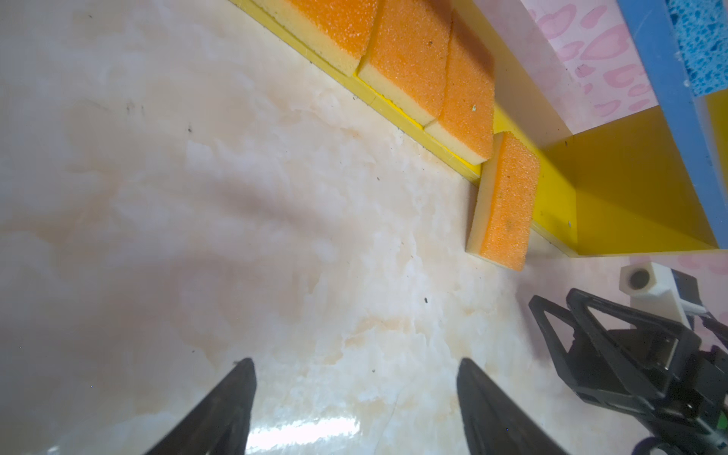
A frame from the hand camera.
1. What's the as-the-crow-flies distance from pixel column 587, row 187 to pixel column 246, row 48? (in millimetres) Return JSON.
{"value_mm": 488}
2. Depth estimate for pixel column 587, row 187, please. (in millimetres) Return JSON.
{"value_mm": 391}
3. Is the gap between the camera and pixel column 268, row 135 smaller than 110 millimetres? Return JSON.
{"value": false}
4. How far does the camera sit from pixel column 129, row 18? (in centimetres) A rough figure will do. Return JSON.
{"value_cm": 12}
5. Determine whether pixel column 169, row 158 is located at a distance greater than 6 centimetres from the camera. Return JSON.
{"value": true}
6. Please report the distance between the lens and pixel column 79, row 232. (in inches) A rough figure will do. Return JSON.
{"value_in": 4}
